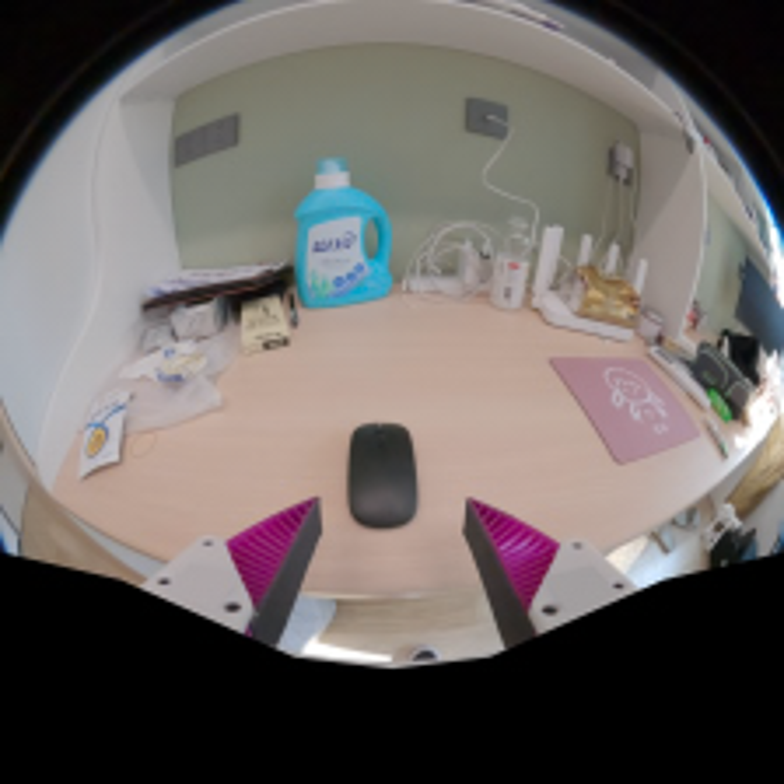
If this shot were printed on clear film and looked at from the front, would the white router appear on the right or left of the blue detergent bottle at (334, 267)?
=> Right
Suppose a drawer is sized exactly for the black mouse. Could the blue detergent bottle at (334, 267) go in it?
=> No
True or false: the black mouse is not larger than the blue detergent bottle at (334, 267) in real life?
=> True
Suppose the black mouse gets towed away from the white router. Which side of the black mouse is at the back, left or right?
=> Right
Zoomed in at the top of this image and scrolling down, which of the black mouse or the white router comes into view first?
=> The white router
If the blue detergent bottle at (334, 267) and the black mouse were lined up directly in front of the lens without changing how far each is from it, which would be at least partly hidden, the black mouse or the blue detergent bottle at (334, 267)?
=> The blue detergent bottle
